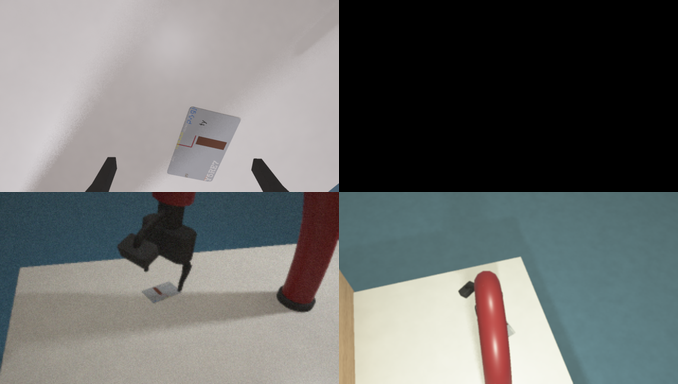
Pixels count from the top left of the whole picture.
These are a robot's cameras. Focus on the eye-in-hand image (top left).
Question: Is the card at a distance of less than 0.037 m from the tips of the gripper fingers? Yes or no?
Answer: No.

